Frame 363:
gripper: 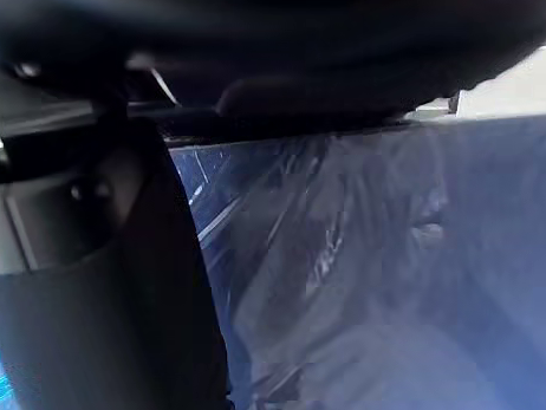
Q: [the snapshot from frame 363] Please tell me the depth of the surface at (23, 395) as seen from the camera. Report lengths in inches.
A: 2.5 in from the camera.
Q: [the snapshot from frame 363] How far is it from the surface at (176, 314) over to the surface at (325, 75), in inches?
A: Straight line: 3.5 in.
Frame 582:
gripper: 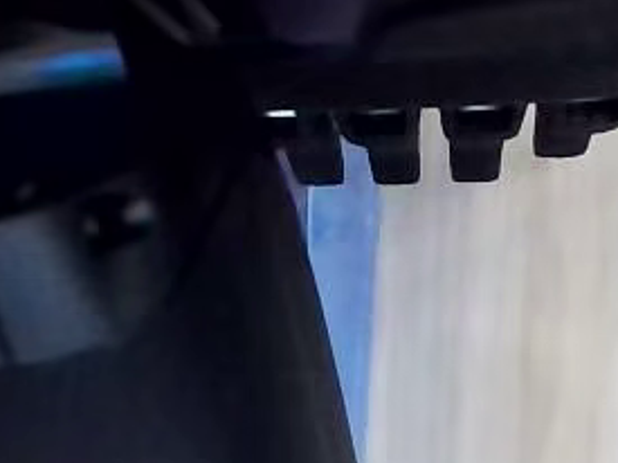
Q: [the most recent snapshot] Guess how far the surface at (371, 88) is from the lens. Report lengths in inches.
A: Maybe 2.6 in.
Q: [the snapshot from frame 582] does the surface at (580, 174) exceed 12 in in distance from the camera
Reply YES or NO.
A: NO
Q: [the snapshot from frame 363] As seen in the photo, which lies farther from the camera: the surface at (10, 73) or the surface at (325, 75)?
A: The surface at (325, 75) lies farther out.
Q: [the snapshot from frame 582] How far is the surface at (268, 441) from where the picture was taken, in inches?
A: 2.4 in from the camera.
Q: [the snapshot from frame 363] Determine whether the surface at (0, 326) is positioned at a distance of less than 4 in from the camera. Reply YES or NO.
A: YES
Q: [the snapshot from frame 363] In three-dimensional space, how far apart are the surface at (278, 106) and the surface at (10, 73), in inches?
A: About 3.4 in.
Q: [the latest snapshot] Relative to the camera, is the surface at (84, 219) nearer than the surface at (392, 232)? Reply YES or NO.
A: YES
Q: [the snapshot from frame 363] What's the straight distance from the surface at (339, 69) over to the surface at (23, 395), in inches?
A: Roughly 4.7 in.
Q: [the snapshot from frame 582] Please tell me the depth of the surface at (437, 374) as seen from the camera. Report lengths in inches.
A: 8.8 in from the camera.
